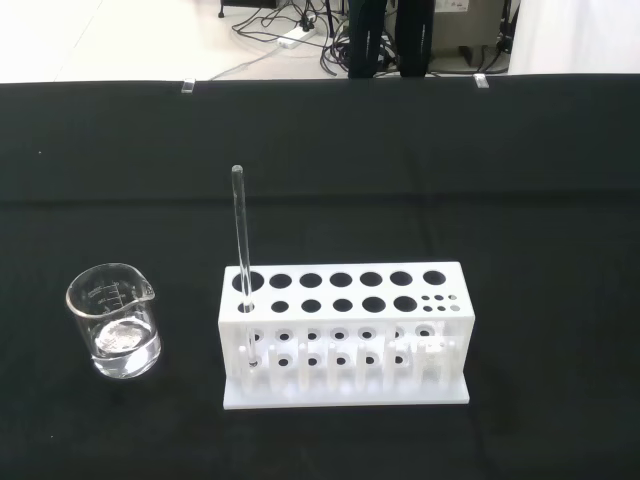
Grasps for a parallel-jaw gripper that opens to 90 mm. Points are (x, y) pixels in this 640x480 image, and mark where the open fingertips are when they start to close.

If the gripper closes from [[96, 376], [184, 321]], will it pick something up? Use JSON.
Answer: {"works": false, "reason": "misses"}

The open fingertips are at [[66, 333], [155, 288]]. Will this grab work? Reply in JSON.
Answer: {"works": true}

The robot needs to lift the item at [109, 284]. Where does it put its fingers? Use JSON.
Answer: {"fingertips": [[63, 326], [162, 292]]}

